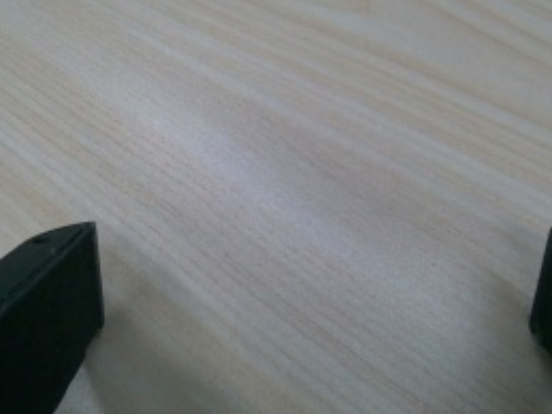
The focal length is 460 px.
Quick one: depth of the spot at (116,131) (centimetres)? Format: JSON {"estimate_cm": 12.0}
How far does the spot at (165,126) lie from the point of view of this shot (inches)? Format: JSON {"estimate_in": 4.8}
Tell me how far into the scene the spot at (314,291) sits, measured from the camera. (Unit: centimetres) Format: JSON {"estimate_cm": 10.2}
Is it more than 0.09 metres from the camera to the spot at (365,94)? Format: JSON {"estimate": true}
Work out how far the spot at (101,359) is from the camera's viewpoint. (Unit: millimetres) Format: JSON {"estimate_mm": 95}
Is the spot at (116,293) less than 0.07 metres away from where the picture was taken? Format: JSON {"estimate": false}
